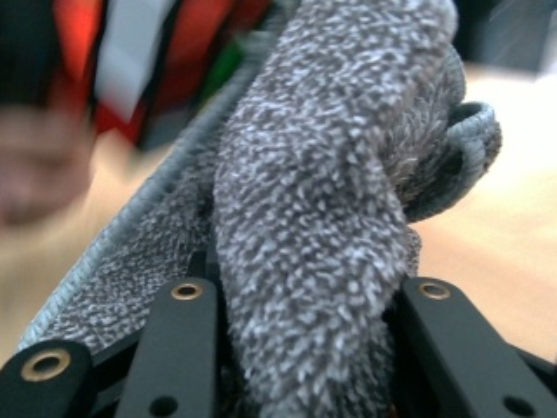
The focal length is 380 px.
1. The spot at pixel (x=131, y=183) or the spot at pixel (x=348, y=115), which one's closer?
The spot at pixel (x=348, y=115) is closest.
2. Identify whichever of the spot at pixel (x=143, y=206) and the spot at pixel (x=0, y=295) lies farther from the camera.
The spot at pixel (x=0, y=295), I'd say.
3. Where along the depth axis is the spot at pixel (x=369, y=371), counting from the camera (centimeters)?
7.0 centimetres or so.
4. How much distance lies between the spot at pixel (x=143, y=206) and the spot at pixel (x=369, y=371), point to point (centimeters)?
That's roughly 9.0 centimetres.
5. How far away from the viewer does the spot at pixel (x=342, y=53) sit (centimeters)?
Around 8.2 centimetres.
